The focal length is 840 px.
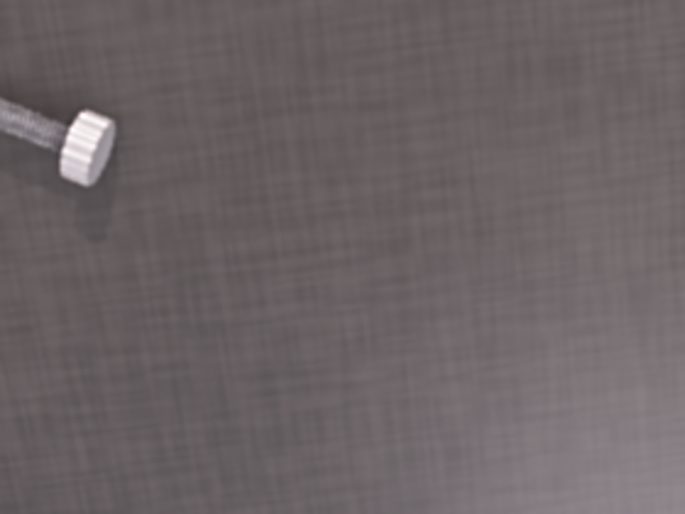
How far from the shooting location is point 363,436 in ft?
0.54

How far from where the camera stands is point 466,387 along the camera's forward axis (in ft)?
0.53

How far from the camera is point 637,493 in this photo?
166 millimetres

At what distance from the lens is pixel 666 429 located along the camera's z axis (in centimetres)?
16.3

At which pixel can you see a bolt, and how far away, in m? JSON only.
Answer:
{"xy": [77, 143], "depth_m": 0.141}

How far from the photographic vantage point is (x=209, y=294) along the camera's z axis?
0.16m

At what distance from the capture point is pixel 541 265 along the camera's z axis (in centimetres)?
15.7
